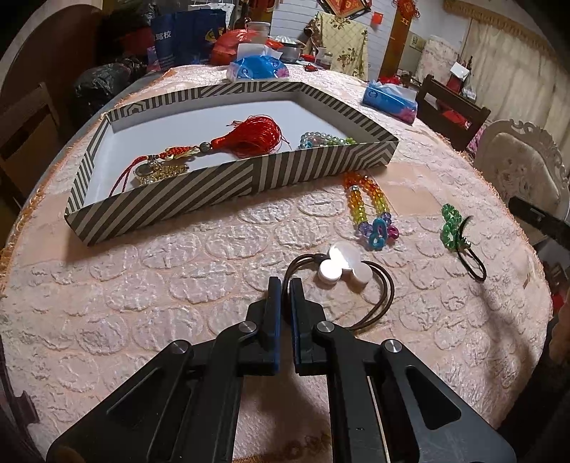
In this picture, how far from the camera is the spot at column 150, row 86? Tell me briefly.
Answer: The camera is separated from the spot at column 150, row 86 by 0.399 m.
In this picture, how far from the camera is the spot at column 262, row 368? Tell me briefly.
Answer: The camera is separated from the spot at column 262, row 368 by 0.064 m.
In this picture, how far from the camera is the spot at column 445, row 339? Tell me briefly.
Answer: The camera is separated from the spot at column 445, row 339 by 0.112 m.
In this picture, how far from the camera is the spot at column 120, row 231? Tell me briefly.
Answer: The camera is separated from the spot at column 120, row 231 by 0.131 m.
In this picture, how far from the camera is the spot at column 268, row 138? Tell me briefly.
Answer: The camera is separated from the spot at column 268, row 138 by 0.206 m.
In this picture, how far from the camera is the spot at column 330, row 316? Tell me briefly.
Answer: The camera is separated from the spot at column 330, row 316 by 0.121 m.
